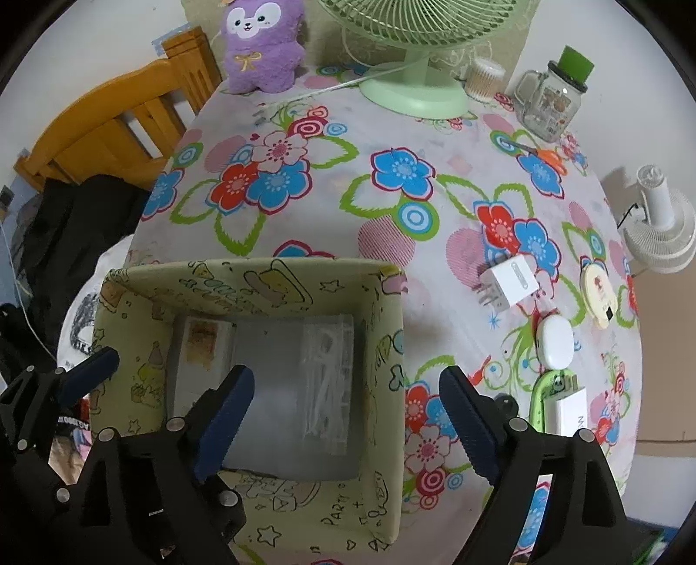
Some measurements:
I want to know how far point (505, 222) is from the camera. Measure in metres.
Point (505, 222) sits about 0.252 m away.
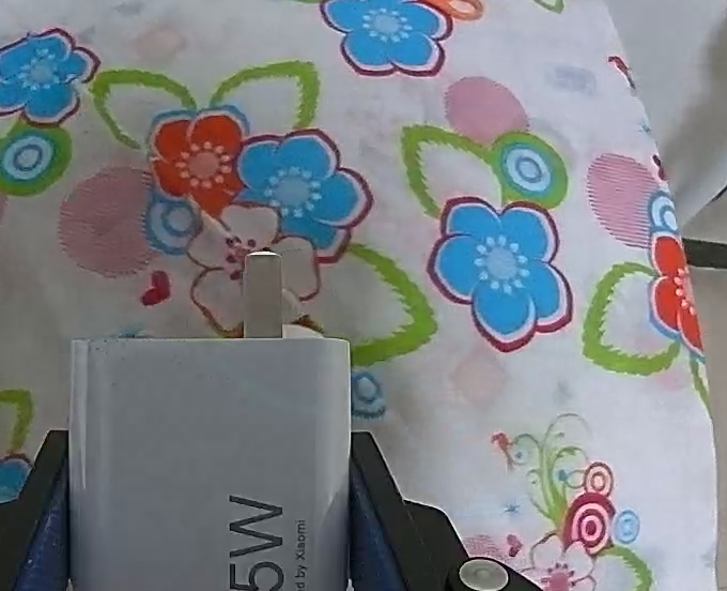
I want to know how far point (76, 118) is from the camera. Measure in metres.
Point (76, 118) sits about 0.337 m away.
